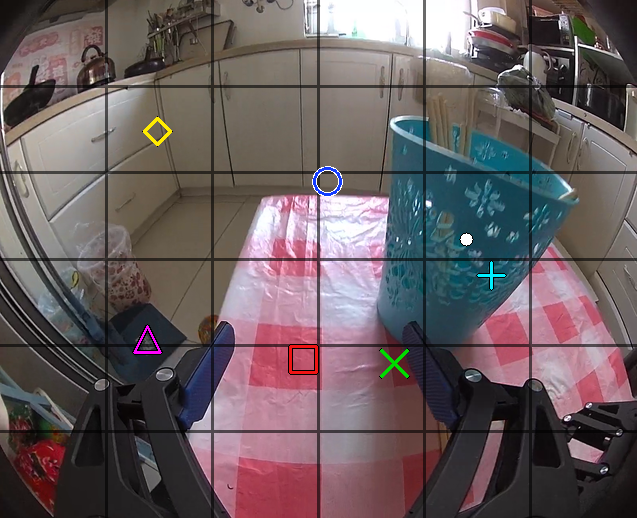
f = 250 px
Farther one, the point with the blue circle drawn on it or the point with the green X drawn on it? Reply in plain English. The point with the blue circle drawn on it is deeper.
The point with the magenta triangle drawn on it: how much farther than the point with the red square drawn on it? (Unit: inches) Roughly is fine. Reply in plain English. 17 inches.
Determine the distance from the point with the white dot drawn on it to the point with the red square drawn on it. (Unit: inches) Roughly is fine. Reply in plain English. About 6 inches, straight-line.
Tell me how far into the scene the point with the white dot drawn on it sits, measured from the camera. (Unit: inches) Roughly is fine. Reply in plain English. Somewhere near 4 inches.
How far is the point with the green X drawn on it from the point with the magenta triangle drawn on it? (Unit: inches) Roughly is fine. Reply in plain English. The distance is about 30 inches.
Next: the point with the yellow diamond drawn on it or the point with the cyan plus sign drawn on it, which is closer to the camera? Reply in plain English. The point with the cyan plus sign drawn on it is in front.
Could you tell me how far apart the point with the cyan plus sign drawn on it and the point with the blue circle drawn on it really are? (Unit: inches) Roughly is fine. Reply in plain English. Just about 43 inches.
